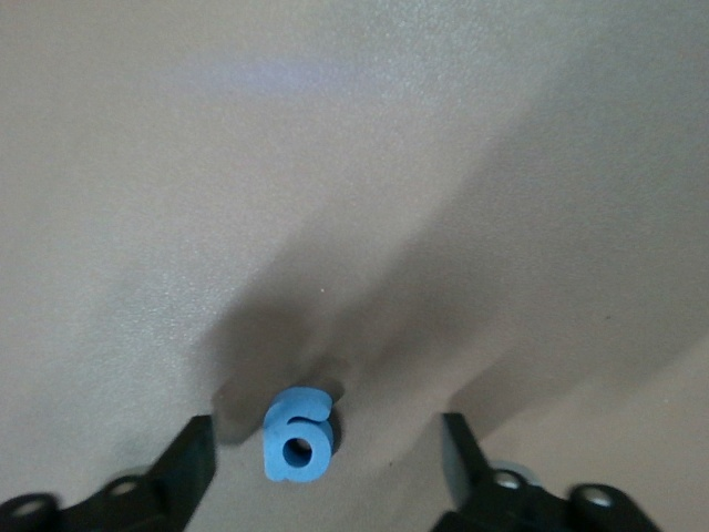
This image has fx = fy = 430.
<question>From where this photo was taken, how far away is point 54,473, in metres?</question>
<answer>It's 0.161 metres away.</answer>
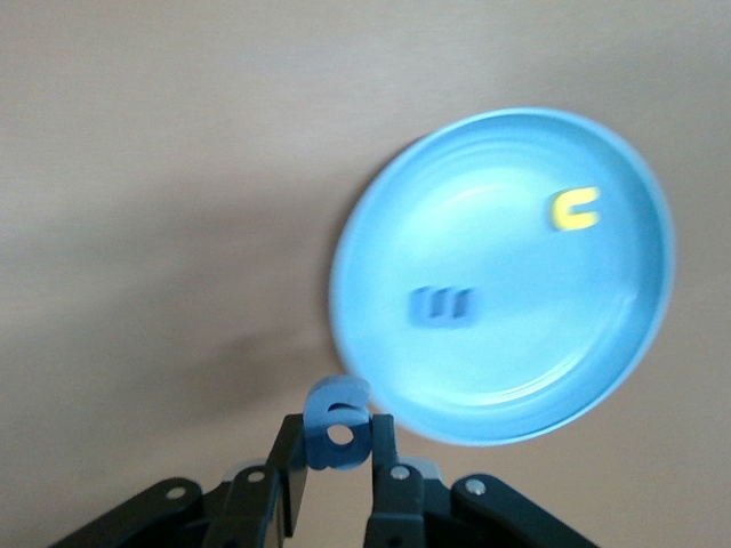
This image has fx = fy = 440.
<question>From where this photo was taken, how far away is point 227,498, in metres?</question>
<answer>It's 0.106 metres away.</answer>
